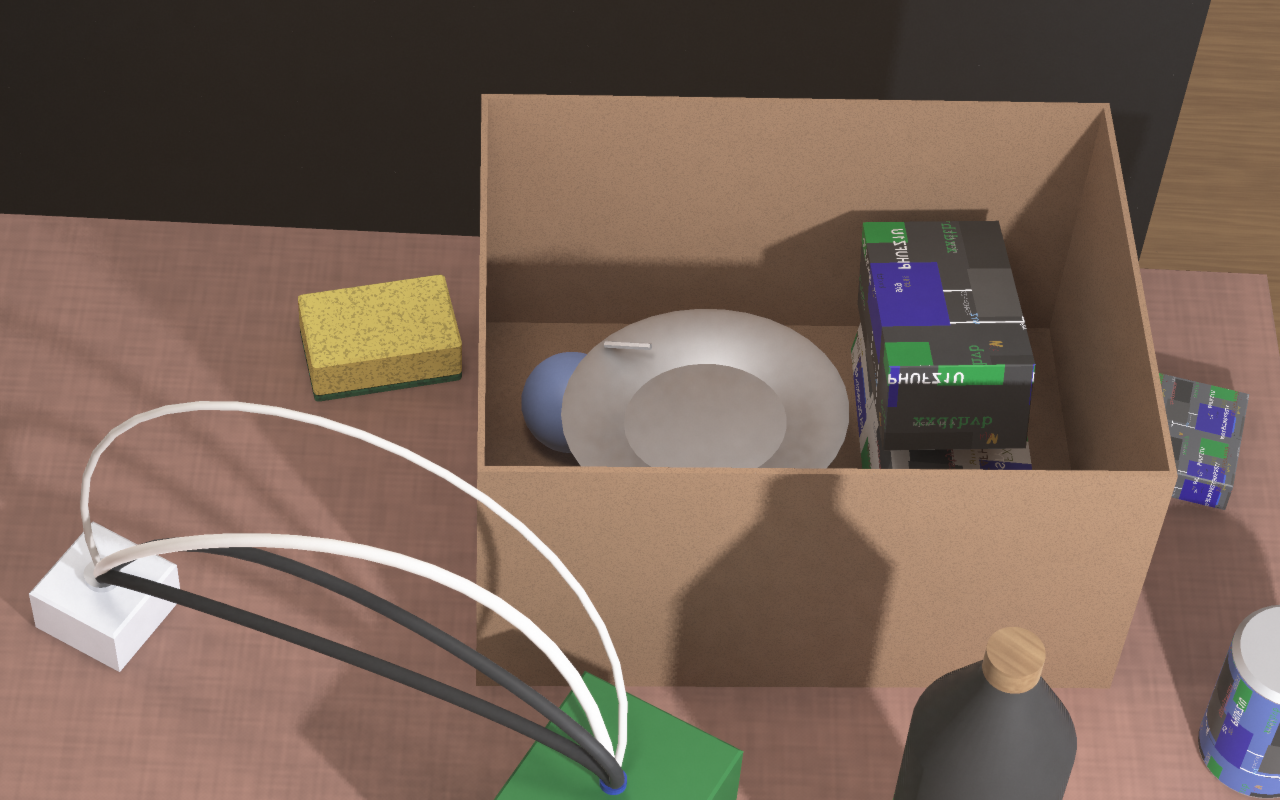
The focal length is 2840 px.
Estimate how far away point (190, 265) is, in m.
1.983
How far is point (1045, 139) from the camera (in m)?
1.833
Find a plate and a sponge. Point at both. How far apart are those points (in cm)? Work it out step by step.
Plate: pixel (706, 396), depth: about 182.7 cm
Sponge: pixel (380, 337), depth: about 190.0 cm
Difference in the image plane: about 22.0 cm
Depth difference = 190.0 - 182.7 = 7.3 cm
Distance = sqrt(difference in the image plane^2 + depth difference^2) = sqrt(22.0^2 + 7.3^2) = 23.2 cm
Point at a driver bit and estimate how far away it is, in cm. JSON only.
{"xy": [627, 345], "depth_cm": 183.6}
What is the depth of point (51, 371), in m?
1.917
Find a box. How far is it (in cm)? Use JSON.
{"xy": [944, 336], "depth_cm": 175.8}
